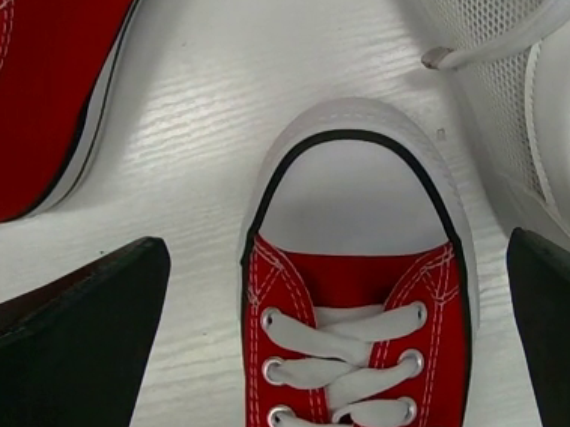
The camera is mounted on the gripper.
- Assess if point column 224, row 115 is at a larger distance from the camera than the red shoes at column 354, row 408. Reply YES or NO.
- YES.
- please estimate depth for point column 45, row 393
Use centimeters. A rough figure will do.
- 10 centimeters.
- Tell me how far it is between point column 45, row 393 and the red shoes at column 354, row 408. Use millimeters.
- 118 millimeters.
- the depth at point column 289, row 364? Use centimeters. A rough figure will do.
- 20 centimeters.
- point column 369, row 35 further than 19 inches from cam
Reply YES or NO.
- NO.
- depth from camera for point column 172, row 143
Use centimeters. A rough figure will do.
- 24 centimeters.
